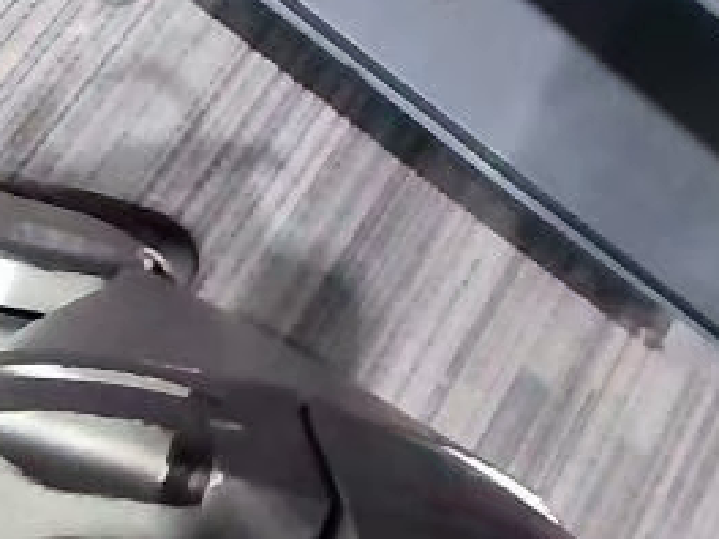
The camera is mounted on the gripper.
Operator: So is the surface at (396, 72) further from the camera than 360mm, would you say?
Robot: Yes
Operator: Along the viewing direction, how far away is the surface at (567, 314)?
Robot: Looking through the camera, the surface at (567, 314) is about 680mm away.
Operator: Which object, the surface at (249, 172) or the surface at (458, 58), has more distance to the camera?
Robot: In this photo, of the surface at (249, 172) and the surface at (458, 58), the more distant one is the surface at (249, 172).
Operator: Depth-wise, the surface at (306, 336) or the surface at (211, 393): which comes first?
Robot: Of the two, the surface at (306, 336) and the surface at (211, 393), the one nearest the camera is the surface at (211, 393).
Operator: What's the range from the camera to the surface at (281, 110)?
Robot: The surface at (281, 110) sits 616mm from the camera.
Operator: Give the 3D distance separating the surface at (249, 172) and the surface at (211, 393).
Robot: The direct distance between the surface at (249, 172) and the surface at (211, 393) works out to 453mm.
